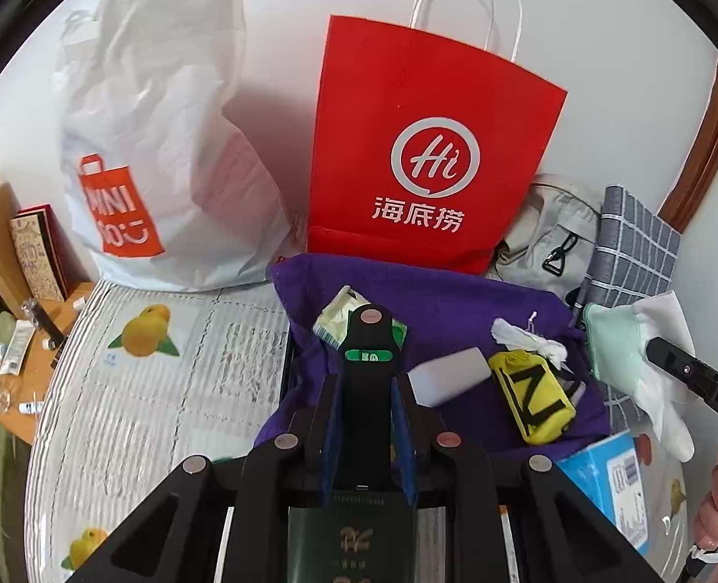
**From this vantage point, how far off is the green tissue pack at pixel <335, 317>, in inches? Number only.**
10.6

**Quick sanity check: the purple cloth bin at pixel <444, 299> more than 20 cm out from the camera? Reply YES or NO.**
YES.

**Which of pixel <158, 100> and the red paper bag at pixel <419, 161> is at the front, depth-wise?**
pixel <158, 100>

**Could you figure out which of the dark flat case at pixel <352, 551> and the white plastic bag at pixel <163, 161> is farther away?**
white plastic bag

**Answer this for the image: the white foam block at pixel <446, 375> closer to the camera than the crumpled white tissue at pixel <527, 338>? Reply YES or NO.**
YES.

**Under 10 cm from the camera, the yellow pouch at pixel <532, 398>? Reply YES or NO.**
NO.

